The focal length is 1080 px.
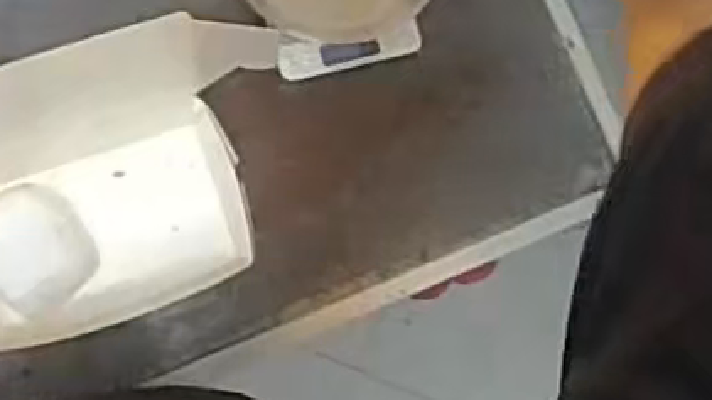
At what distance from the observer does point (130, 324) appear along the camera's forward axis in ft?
2.408

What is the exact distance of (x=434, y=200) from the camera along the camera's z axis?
2.606ft

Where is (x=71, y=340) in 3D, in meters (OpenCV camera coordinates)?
(-0.193, 0.095, 0.721)

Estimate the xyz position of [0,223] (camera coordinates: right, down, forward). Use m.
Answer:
(-0.235, 0.015, 0.700)

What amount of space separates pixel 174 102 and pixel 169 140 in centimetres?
2.8

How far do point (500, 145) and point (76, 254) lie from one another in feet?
1.011

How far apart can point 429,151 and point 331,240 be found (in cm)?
9.8

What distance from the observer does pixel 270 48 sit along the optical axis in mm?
684

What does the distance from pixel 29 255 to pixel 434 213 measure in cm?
28.8

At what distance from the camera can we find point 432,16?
795mm

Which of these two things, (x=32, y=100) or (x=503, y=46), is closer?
(x=32, y=100)

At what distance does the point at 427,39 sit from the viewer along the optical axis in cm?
79.7

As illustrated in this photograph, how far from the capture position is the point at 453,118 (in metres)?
0.796

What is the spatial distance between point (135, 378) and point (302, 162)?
0.192 meters

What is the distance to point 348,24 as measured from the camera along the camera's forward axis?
2.540 feet

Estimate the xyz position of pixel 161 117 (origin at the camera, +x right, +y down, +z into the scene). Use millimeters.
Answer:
(-138, -58, 757)

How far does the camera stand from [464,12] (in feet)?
2.598

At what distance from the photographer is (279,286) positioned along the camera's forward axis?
0.752 metres

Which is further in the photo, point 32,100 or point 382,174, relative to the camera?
point 382,174

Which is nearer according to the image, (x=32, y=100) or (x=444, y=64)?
(x=32, y=100)

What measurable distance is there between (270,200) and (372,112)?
0.100 m
